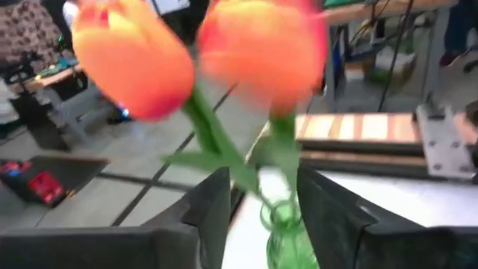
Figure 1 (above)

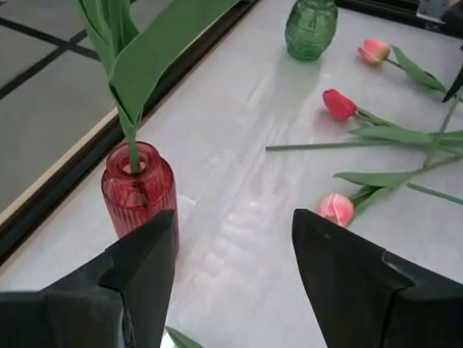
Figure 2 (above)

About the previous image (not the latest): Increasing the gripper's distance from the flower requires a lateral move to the right.
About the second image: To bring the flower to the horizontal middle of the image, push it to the left.
